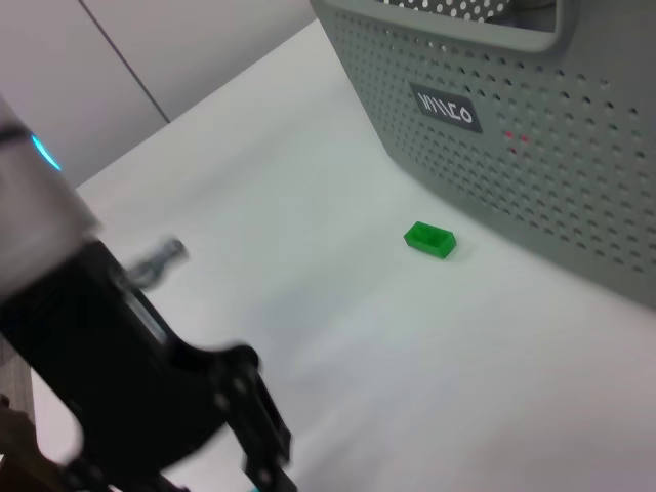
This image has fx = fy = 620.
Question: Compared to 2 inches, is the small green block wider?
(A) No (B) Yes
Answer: (A)

